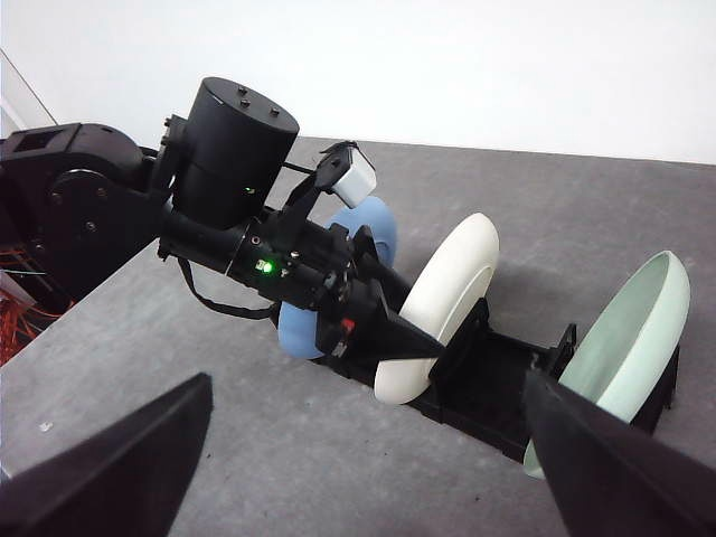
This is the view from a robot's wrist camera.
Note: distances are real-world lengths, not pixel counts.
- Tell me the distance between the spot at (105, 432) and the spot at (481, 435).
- 43 cm.
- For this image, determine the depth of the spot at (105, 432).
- 9 cm.
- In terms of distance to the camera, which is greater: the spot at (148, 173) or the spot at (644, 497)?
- The spot at (148, 173).
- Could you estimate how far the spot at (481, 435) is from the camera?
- 48 cm.
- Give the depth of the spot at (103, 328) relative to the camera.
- 81 cm.
